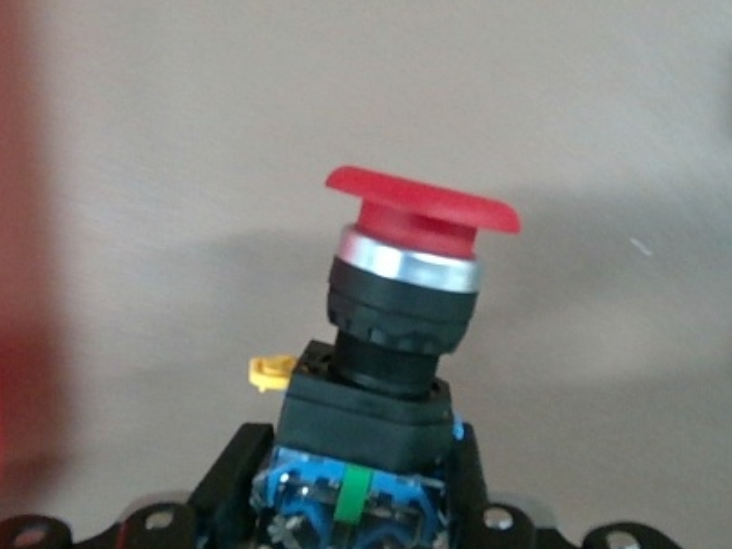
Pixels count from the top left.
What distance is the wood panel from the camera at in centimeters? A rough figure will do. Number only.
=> not in the image
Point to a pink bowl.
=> no pink bowl in view
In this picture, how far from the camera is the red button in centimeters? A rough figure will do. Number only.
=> 12
